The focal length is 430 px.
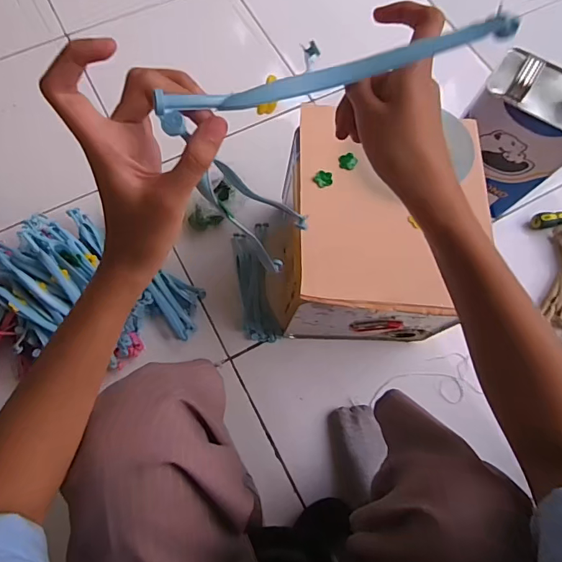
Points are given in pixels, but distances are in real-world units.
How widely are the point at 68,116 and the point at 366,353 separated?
0.601 metres

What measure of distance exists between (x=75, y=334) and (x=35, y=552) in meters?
0.135

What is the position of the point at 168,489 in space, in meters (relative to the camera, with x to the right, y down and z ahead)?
(-0.082, 0.150, 0.308)

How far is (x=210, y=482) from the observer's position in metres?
0.326

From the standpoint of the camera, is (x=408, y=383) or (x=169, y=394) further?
(x=408, y=383)

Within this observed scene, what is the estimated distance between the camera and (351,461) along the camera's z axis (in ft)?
2.086

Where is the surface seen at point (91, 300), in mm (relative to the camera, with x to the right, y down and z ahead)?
(-123, 12, 267)

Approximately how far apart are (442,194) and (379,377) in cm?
48.9

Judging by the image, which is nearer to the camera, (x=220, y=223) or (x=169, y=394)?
(x=169, y=394)

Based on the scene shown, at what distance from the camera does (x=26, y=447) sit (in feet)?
0.878

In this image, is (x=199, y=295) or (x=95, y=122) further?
(x=199, y=295)

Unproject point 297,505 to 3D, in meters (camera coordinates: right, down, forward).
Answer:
(0.021, 0.328, 0.643)

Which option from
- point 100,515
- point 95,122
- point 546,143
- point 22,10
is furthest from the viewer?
point 22,10

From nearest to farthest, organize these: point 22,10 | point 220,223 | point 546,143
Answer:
1. point 546,143
2. point 220,223
3. point 22,10

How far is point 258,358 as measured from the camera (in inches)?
27.73

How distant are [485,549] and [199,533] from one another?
8.00 inches

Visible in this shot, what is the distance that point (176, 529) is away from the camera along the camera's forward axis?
315 mm

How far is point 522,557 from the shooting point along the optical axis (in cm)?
29.3

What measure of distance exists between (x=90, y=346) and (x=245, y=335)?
0.438m

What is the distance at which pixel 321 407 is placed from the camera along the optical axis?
69.0cm

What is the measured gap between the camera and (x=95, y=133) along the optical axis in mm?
213

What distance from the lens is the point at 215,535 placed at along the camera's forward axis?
350 mm

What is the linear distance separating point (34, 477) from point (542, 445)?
1.107 ft
